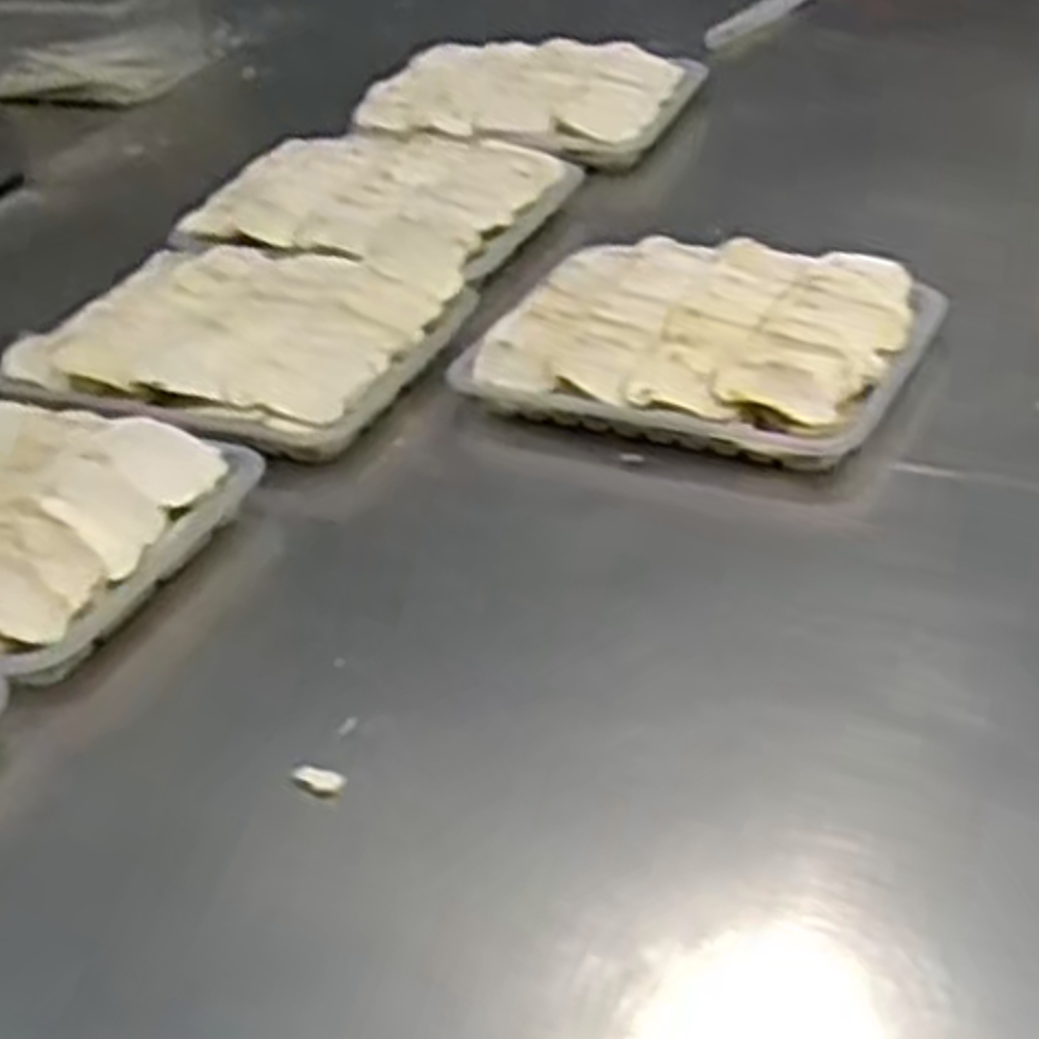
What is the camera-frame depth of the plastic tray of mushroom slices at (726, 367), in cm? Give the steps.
Opposite edges: (447, 379), (945, 300)
True size across the line of sight ~ 21.4 cm
Apparent size = sqrt((945 - 447)**2 + (379 - 300)**2) = 504 px
Focal length ~ 1480 px
Distance from the camera = focal length * true size / apparent size = 1480 * 21.4 / 504 = 62.8 cm
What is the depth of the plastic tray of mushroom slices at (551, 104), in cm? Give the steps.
Opposite edges: (353, 124), (707, 68)
True size across the line of sight ~ 20.9 cm
Apparent size = sqrt((707 - 353)**2 + (124 - 68)**2) = 358 px
Distance from the camera = focal length * true size / apparent size = 1480 * 20.9 / 358 = 86.4 cm
